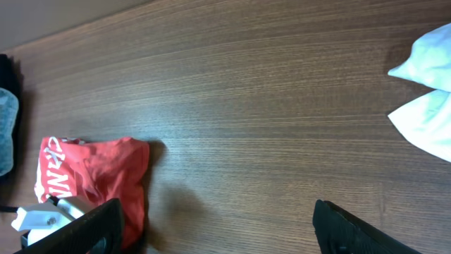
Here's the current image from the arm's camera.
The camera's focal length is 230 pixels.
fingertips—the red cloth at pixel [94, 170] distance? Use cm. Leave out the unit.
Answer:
27.0
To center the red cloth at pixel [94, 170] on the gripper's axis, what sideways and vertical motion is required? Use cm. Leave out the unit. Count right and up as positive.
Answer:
-17.2, -10.7
